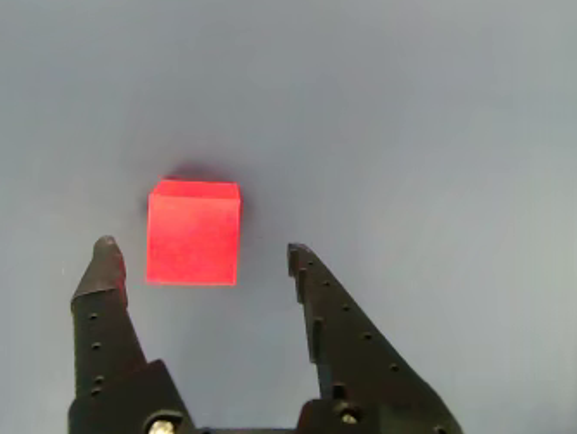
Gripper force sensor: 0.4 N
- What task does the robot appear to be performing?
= Reaching to grasp a red cube
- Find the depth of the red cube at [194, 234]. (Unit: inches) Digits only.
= 5.8
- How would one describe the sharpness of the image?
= Slightly soft and blurry
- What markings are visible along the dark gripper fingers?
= Small round holes
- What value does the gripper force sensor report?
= 0.4 N
